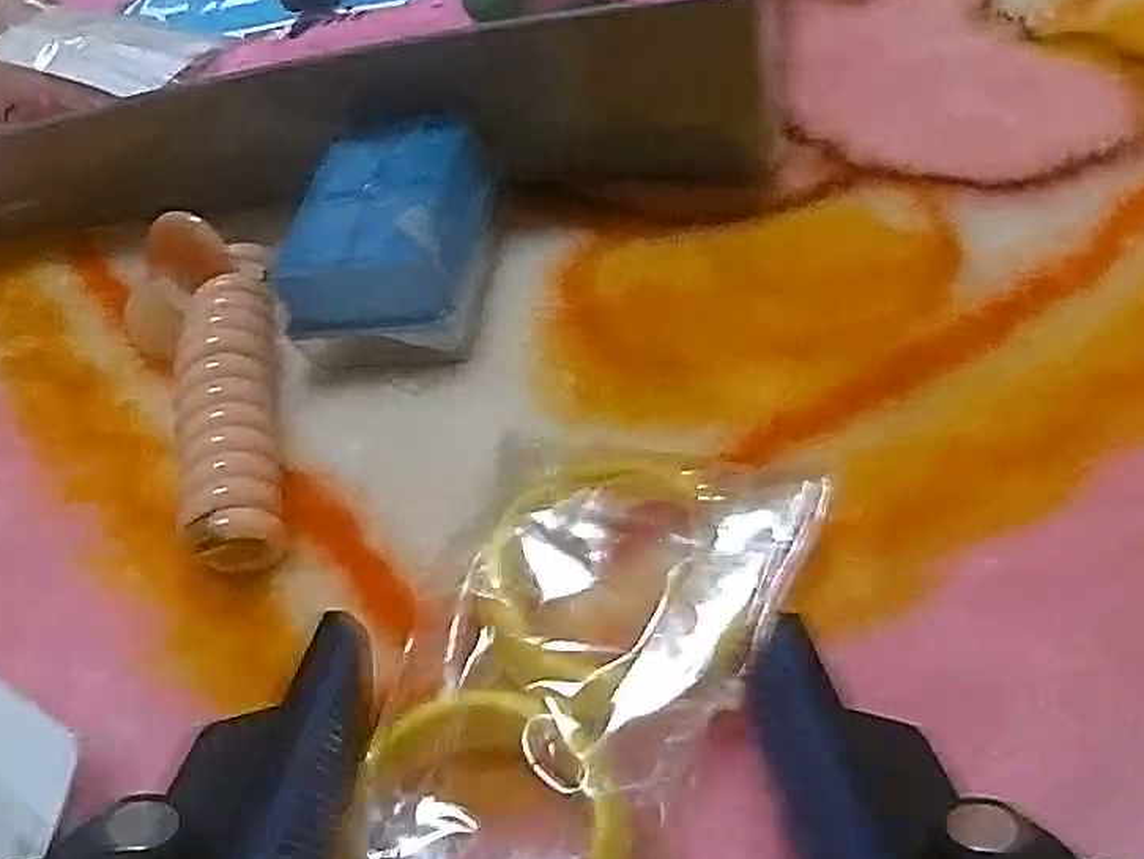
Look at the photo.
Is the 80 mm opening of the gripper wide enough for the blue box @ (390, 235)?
Yes

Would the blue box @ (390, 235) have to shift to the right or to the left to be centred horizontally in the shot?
Right

